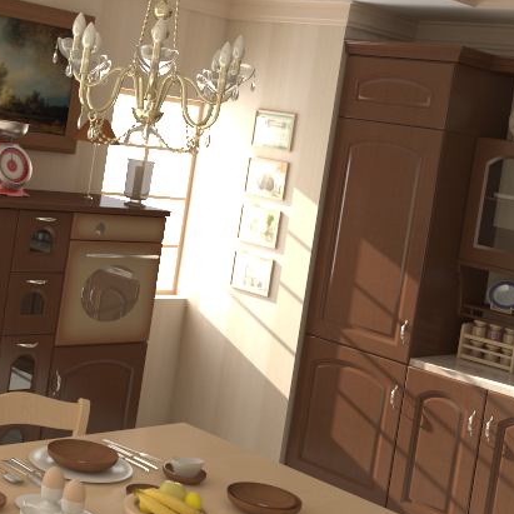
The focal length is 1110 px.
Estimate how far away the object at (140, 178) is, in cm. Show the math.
Edges: (141, 159), (135, 203)
Real size: about 21.3 cm
Apparent size = sqrt((141 - 135)^2 + (203 - 159)^2) = 44 px
Distance from the camera = focal length * real size / apparent size = 1110 * 21.3 / 44 = 537.3 cm
